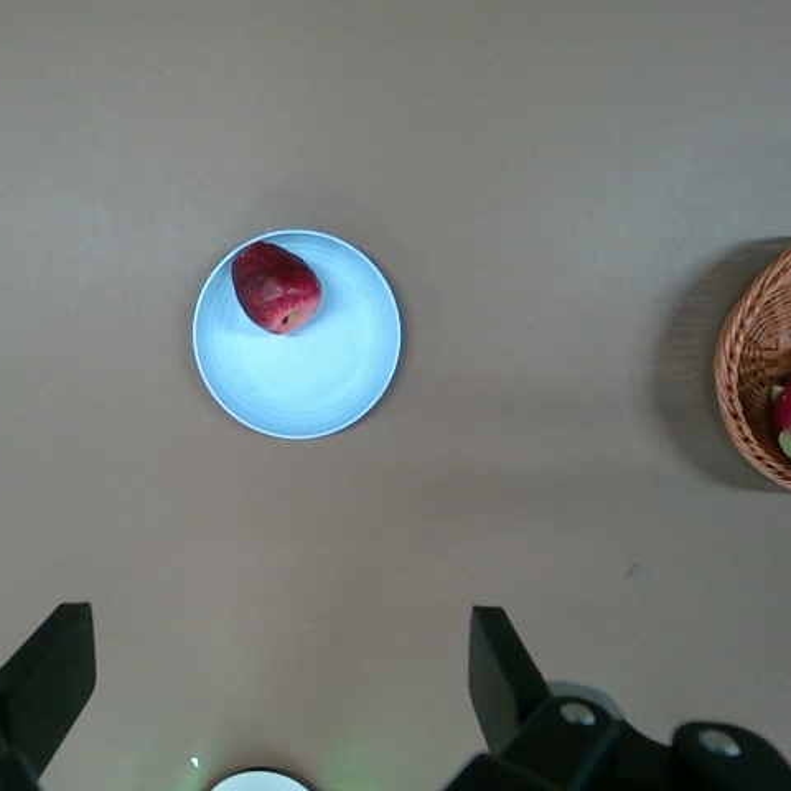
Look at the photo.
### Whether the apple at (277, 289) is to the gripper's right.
No.

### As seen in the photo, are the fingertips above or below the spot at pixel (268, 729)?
Above.

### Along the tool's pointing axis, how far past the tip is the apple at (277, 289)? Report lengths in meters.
About 0.390 m.

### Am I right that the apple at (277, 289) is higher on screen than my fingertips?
Yes.

